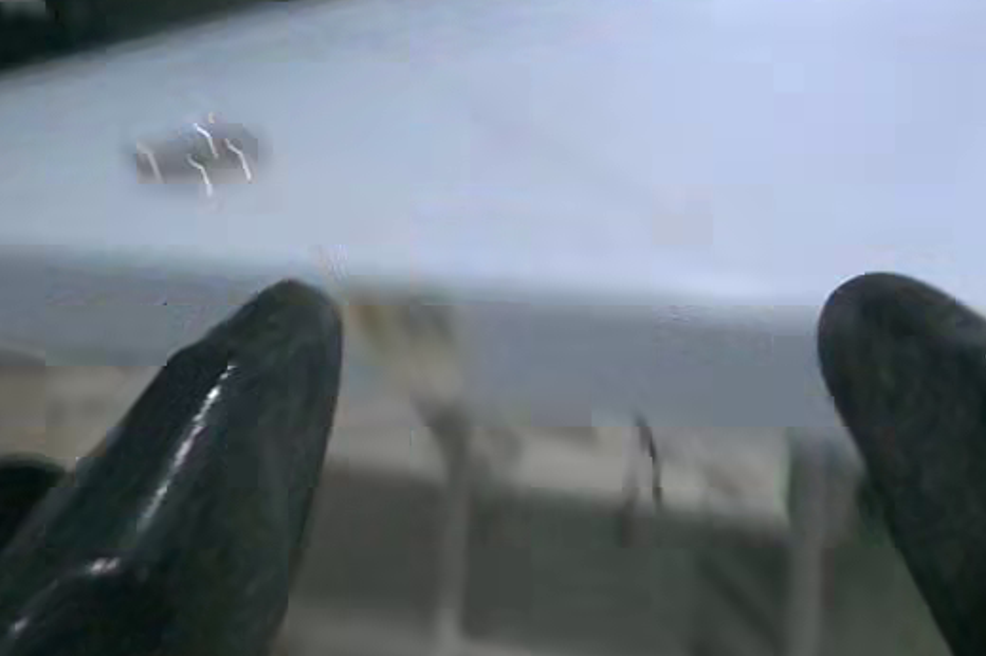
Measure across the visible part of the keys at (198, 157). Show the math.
Physical size ≈ 4.6 cm
Endpoints: (139, 173), (258, 142)
Size in the image = sqrt((258 - 139)^2 + (173 - 142)^2) = 123 px
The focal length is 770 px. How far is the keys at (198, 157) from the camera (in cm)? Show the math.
Distance from the camera = focal length * physical size / size in the image = 770 * 4.6 / 123 = 28.8 cm
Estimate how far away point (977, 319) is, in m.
0.079
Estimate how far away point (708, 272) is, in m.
0.188
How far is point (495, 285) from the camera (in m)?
0.196
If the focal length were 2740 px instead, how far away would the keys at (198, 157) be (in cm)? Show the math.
Distance from the camera = focal length * physical size / size in the image = 2740 * 4.6 / 123 = 102.5 cm
